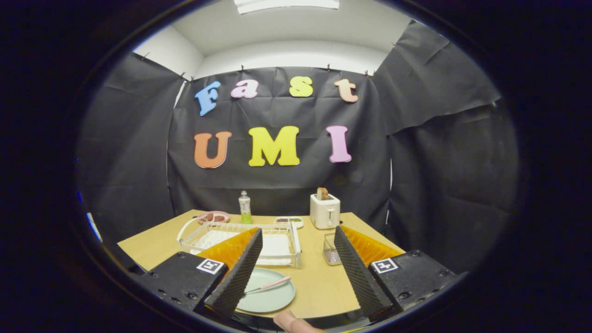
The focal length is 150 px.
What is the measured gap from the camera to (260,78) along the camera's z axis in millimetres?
966

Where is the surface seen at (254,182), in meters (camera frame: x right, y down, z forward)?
(-0.308, 0.096, 0.965)

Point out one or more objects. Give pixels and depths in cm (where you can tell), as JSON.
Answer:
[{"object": "rack", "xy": [275, 245], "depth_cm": 50.1}, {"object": "plate", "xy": [268, 296]}, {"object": "worktop", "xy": [319, 286]}, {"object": "small wire basket", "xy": [331, 250]}]

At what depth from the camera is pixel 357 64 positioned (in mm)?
1065

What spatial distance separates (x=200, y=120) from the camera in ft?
2.979

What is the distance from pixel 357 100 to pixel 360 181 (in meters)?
0.765

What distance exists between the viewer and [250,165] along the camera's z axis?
96.6 cm

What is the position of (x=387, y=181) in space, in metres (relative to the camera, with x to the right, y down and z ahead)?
(0.684, 0.095, 1.019)

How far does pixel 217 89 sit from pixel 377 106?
1.373 m

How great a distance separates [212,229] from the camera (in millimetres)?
573

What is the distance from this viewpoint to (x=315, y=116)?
40.08 inches

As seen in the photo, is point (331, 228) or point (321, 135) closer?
point (331, 228)

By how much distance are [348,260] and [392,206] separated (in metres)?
1.142

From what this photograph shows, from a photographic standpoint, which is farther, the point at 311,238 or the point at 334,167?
the point at 334,167

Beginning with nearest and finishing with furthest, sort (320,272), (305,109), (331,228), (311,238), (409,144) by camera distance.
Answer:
(320,272), (311,238), (331,228), (409,144), (305,109)

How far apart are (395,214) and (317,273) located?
0.893 meters

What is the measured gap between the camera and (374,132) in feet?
3.388

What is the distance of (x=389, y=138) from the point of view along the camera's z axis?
39.52 inches
